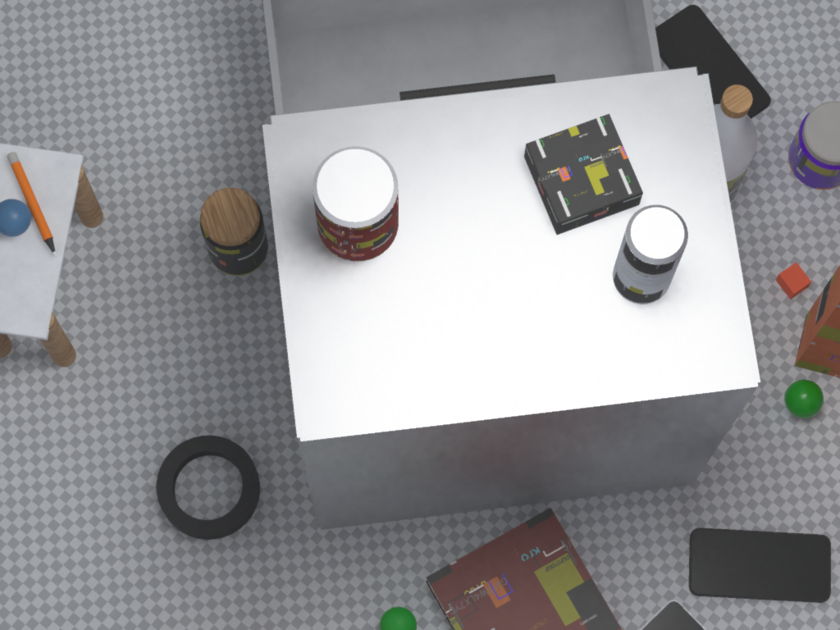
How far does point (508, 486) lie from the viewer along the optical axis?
227.8 cm

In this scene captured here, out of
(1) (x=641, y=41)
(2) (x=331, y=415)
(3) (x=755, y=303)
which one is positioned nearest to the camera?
(2) (x=331, y=415)

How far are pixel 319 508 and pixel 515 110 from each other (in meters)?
0.50

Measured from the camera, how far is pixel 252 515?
7.845ft

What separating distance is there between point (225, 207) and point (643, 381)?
598 millimetres

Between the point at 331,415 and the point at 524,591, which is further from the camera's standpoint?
the point at 524,591

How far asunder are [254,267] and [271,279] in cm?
2.7

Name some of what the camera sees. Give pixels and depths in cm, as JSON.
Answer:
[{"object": "ball", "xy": [804, 399], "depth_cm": 238.5}, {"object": "can", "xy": [356, 203], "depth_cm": 188.1}]

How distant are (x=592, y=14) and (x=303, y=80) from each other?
0.32 meters

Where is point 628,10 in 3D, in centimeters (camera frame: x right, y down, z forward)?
(22.5, -32.9, 235.9)

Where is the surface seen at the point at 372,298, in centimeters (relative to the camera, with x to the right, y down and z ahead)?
(-4.3, -1.5, 197.3)

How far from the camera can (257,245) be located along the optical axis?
7.842ft

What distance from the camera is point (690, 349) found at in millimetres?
1962

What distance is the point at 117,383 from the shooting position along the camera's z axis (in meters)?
2.43

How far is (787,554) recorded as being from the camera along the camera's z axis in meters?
2.38

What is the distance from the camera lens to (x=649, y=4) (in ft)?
7.39

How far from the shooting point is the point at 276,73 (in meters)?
2.23

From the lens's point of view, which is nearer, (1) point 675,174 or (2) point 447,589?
(1) point 675,174
